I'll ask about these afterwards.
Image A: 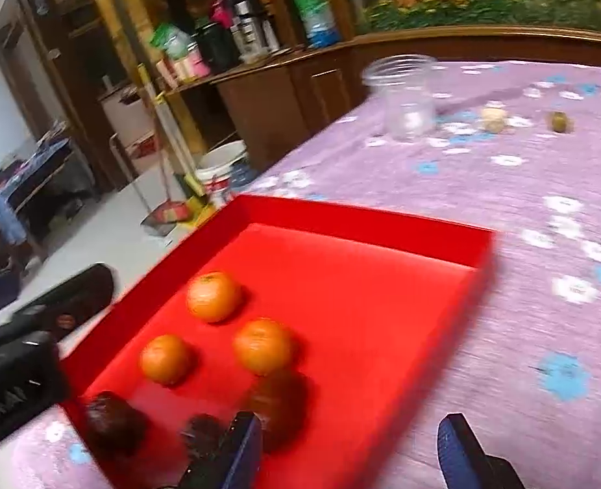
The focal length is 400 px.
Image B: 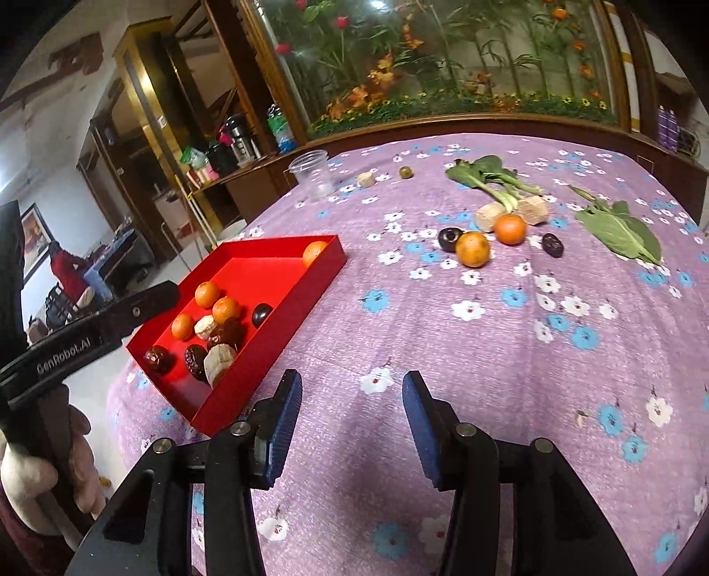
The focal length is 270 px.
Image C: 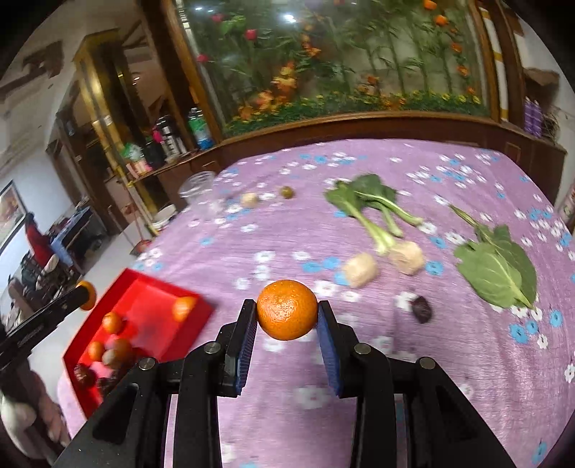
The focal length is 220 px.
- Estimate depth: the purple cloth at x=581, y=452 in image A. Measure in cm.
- Around 12.4 centimeters
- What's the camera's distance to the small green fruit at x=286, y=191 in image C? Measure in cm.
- Around 40.1 centimeters
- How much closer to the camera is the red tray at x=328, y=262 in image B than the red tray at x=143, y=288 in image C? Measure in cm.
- 4.8 centimeters
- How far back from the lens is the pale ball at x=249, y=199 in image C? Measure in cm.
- Around 41.1 centimeters
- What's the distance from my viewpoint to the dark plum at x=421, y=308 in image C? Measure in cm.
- Around 16.6 centimeters
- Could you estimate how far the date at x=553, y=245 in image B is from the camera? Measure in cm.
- Around 20.5 centimeters
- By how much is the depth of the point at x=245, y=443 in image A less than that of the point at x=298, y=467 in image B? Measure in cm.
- 6.1 centimeters
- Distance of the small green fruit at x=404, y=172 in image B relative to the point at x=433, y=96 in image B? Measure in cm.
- Around 101.3 centimeters
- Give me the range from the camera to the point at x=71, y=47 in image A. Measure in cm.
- Around 291.0 centimeters
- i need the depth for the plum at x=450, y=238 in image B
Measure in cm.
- Around 25.1 centimeters
